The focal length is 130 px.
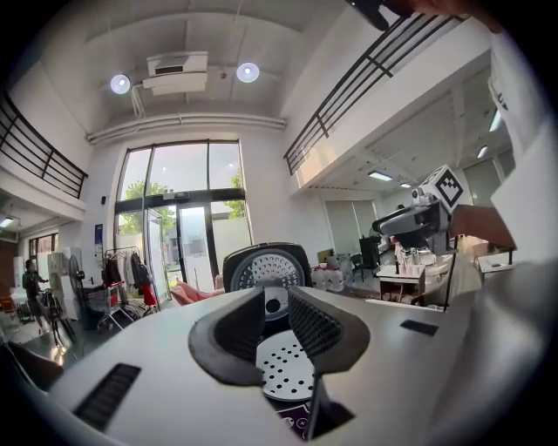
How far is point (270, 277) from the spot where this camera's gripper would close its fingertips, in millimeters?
301

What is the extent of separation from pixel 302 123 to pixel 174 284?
213.93 inches

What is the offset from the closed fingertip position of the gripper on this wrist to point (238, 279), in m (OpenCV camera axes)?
(-0.114, 0.106, 0.244)

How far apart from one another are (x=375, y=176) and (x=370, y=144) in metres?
0.980

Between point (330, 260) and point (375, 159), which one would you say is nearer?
point (375, 159)

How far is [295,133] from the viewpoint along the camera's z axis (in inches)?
132.27

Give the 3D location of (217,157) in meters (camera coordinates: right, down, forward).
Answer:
(-1.675, -1.938, 3.402)

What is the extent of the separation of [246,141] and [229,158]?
0.712 meters

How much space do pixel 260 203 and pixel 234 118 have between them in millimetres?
2689

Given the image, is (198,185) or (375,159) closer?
(375,159)

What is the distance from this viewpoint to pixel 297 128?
321.7 cm

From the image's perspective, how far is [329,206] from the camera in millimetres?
4198

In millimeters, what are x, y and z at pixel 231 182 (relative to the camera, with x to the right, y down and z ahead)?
(-1197, -1132, 3407)

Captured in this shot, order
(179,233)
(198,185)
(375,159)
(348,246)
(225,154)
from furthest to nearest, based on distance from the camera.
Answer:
(348,246)
(225,154)
(198,185)
(179,233)
(375,159)

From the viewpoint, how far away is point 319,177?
2709mm

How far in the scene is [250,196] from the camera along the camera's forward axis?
128.21 inches

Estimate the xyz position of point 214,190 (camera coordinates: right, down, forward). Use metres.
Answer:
(-1.544, -0.859, 3.140)

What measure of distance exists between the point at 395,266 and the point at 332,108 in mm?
3068

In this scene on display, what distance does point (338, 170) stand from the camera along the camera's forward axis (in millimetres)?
2913

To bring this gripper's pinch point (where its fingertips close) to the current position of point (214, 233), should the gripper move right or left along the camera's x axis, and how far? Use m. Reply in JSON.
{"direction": "left", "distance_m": 1.488}

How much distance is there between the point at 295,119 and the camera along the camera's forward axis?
328.0 centimetres

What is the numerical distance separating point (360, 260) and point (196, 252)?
456.5 centimetres

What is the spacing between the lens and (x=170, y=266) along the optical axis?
9.046 ft

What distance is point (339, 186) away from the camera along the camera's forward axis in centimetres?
424.5

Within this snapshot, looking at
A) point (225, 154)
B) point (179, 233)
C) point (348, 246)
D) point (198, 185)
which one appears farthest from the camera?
point (348, 246)

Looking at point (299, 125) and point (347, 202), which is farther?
point (347, 202)

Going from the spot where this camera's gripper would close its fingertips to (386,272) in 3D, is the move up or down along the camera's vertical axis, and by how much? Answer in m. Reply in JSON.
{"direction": "down", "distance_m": 0.636}
